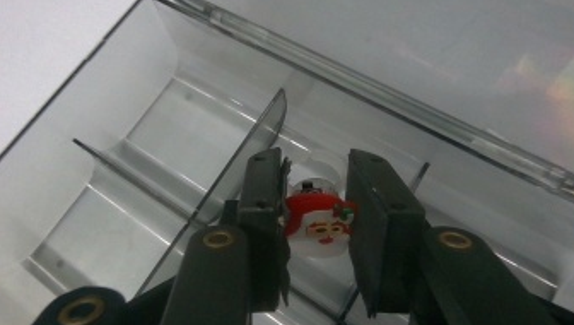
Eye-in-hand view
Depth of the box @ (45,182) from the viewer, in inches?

5.6

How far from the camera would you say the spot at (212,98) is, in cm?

17.0

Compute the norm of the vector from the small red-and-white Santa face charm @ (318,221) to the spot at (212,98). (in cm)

9.7

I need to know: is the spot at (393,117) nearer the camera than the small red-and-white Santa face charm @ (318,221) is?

no

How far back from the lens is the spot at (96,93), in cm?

14.1

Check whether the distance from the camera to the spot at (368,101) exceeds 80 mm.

yes

